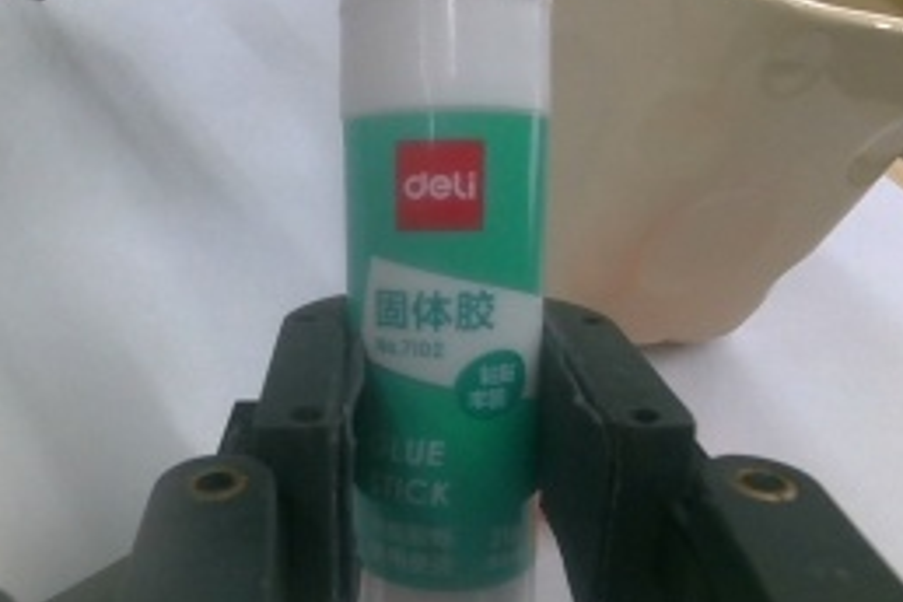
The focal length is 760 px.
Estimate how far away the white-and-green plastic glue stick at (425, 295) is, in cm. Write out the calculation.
Real size ≈ 2.2 cm
Endpoints: (348, 295), (540, 295)
Apparent size = 540 - 348 = 192 px
Depth = focal length · real size / apparent size = 760 · 2.2 / 192 = 8.7 cm
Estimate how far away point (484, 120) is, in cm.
8.1
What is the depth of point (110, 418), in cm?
16.8
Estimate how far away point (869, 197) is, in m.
0.351
